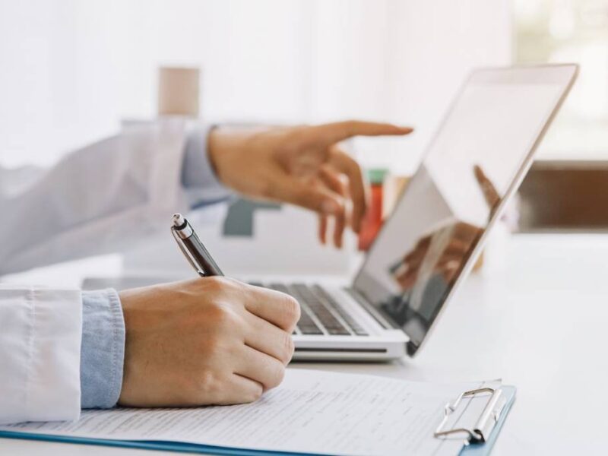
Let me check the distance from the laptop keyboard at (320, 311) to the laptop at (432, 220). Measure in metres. Close to 0.16 m.
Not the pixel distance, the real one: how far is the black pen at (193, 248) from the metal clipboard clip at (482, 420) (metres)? 0.26 m or so.
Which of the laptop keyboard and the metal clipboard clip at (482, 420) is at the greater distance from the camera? The laptop keyboard is further.
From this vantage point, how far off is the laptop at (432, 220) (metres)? Looks like 1.45 m.
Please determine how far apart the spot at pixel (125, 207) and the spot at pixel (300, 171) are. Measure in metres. Approximately 0.25 m.
